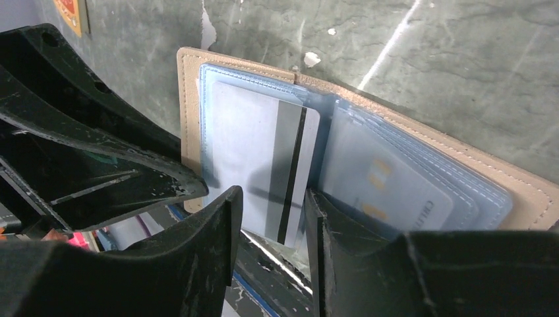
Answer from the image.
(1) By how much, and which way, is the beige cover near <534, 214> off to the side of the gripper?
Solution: right: 8.2 cm
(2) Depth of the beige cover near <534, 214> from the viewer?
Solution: ~8.6 cm
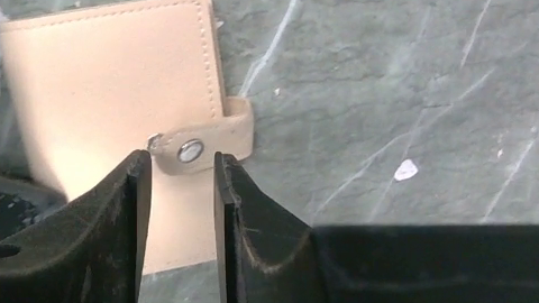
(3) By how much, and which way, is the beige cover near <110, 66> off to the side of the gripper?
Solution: left: 2.6 cm
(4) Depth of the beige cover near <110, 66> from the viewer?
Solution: ~17.3 cm
